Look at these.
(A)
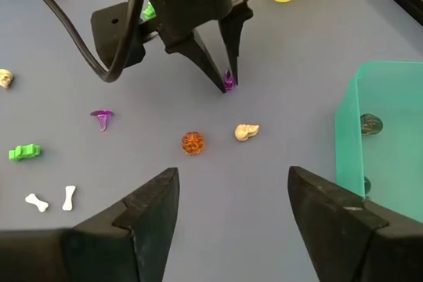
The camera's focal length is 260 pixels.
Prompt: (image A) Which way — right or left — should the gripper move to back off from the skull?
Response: right

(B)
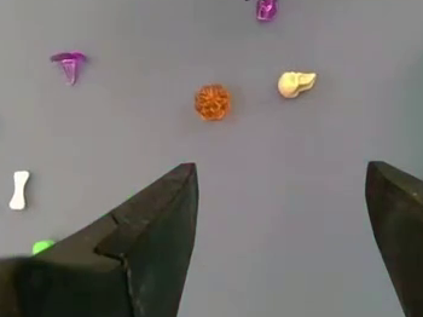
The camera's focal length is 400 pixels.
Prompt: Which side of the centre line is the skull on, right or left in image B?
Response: right

